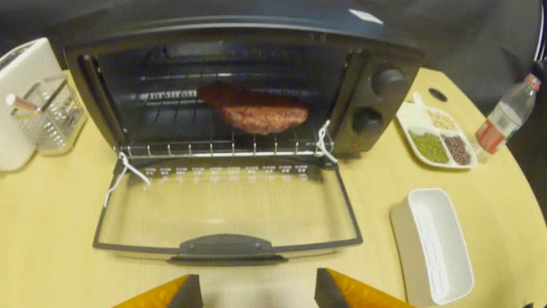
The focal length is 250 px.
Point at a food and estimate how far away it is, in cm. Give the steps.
Position in the image: (262, 113)
Edges: (204, 101), (303, 122)
Apparent size = sqrt((303 - 204)^2 + (122 - 101)^2) = 101 px
Real size: about 12.3 cm
Distance = focal length * real size / apparent size = 250 * 12.3 / 101 = 30.4 cm
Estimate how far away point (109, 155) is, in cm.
33.9
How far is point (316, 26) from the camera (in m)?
0.175
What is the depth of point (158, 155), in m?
0.303
